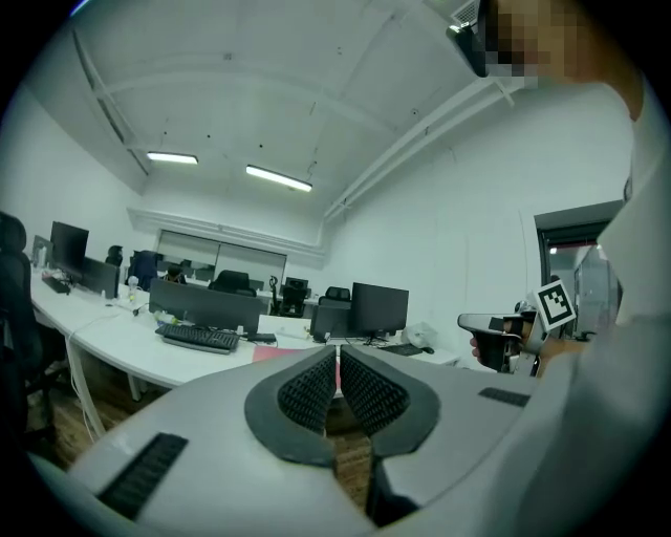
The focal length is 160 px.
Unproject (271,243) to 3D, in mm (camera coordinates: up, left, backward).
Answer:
(581, 1589, -3638)

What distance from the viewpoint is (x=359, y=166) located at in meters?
2.637

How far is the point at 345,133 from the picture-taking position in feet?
6.569

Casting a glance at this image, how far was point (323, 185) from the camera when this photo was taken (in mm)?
3226

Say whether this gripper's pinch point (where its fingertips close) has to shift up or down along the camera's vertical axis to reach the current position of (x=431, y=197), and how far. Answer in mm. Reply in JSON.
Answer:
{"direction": "up", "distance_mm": 841}

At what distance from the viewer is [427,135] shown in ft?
4.060

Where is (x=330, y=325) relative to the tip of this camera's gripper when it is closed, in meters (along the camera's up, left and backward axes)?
(-0.383, 0.052, -1.034)

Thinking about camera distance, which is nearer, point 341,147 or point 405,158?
point 405,158

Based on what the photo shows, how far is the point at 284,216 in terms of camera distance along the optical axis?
3.618m

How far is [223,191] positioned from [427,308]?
4.489 metres

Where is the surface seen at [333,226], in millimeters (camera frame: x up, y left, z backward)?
(1118, 72, -4127)

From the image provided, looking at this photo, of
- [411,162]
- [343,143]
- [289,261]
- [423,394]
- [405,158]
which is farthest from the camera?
[289,261]

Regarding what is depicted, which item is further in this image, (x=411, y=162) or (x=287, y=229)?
(x=287, y=229)

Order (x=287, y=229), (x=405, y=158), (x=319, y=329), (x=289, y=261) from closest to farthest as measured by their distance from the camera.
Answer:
(x=319, y=329)
(x=405, y=158)
(x=287, y=229)
(x=289, y=261)

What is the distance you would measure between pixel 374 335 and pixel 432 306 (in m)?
0.623

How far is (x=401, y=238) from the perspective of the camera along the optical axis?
1.897 metres

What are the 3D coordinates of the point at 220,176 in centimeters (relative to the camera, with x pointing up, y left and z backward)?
(214.3, 272.1, -291.2)

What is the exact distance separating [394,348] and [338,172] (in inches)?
123.22

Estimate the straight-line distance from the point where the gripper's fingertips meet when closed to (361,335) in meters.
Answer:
1.262

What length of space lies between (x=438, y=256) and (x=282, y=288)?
10.035 feet

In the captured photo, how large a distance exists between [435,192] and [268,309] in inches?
152.98

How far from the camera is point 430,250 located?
1.474 meters

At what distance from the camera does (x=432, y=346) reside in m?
1.076

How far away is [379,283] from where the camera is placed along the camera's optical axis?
212.2cm

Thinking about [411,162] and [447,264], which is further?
[411,162]

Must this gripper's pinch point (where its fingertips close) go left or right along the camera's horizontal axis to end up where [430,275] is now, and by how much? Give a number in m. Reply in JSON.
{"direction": "right", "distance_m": 0.922}

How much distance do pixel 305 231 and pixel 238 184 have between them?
6.688ft
